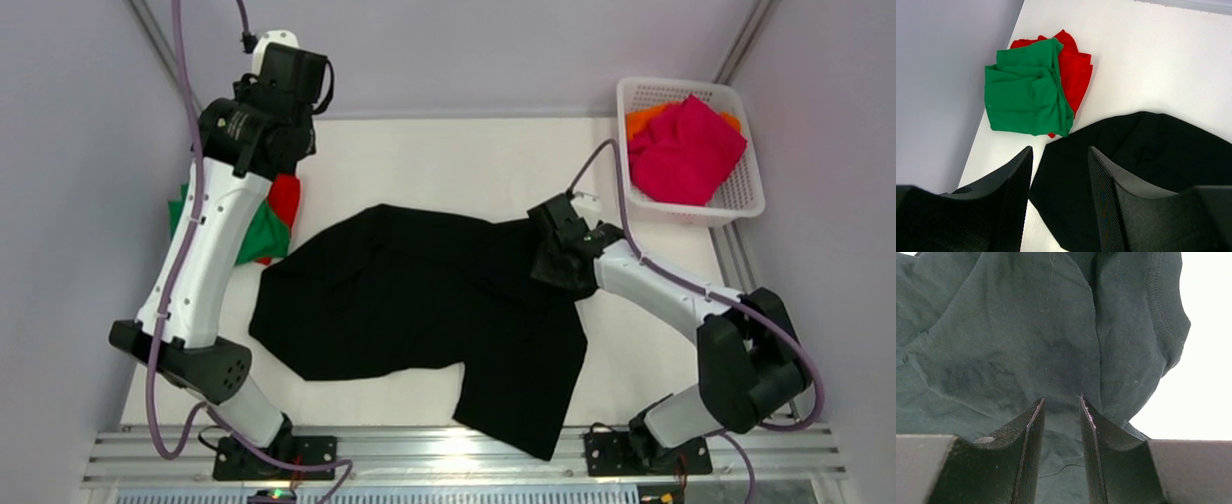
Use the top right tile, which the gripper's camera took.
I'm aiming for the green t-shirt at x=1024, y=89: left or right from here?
With the gripper as reference, the green t-shirt at x=1024, y=89 sits to the left.
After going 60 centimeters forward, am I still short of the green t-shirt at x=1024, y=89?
No
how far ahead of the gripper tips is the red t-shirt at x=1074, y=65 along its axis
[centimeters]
Counting only the direction the gripper points, the red t-shirt at x=1074, y=65 is ahead of the jaw tips by 32.2 centimeters.
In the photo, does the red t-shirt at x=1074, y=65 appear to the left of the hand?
No
